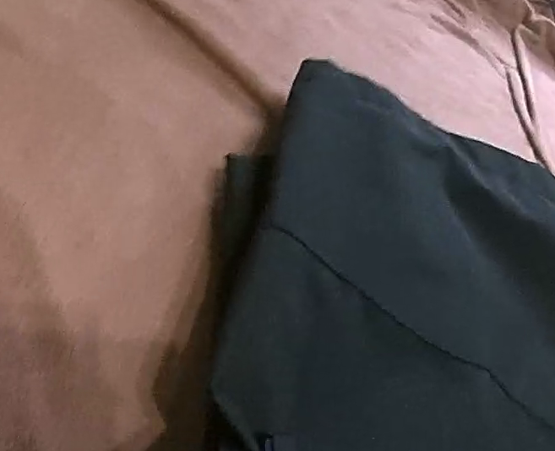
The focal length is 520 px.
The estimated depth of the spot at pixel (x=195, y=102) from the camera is 22.9 cm.
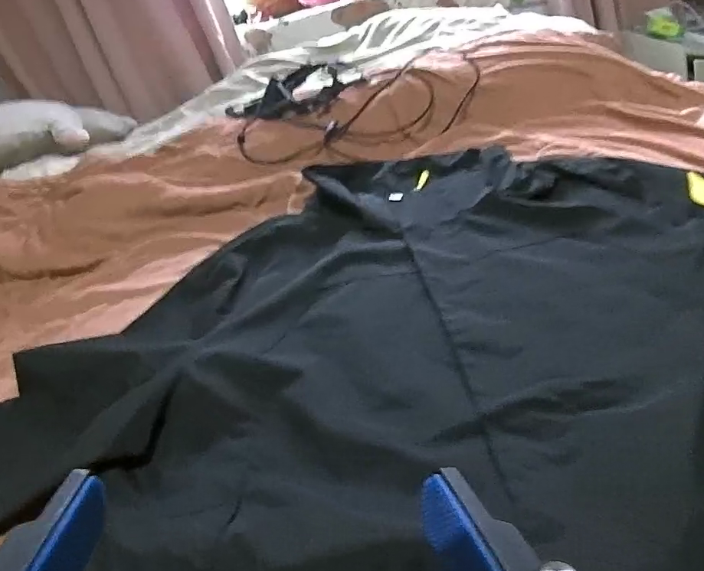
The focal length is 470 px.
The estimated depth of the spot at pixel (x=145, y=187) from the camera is 67.5 cm.
